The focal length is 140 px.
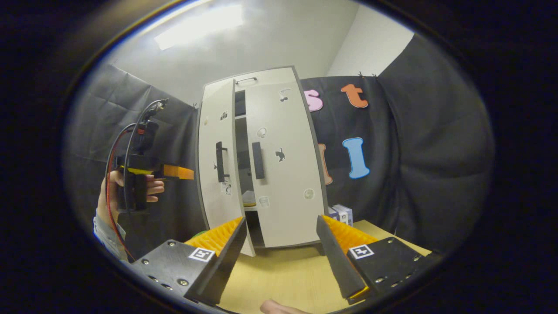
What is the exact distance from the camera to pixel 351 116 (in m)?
0.905

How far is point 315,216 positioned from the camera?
48.1cm

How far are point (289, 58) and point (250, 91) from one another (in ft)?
6.107

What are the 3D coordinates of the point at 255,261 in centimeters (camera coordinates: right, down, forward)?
(-11.1, 53.1, 47.3)

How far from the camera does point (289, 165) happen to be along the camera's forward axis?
0.518 meters

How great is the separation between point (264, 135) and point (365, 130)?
785 millimetres

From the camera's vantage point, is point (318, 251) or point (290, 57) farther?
point (290, 57)

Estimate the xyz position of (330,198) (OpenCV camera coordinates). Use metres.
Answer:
(0.347, 0.299, 0.880)

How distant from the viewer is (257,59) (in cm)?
159.0

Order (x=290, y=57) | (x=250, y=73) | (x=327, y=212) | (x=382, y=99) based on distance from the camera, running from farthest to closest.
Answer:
(x=290, y=57) → (x=382, y=99) → (x=250, y=73) → (x=327, y=212)

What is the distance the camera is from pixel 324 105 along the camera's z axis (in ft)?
3.124

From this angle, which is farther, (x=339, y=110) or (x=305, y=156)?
(x=339, y=110)

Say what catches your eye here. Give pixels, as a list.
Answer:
- wooden table (287, 279)

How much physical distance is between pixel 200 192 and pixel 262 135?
1.349 ft

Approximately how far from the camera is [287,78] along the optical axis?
0.607 metres

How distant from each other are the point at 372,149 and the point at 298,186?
0.725 meters

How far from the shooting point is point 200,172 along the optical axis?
1.869 ft

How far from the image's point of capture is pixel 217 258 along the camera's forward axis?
61mm
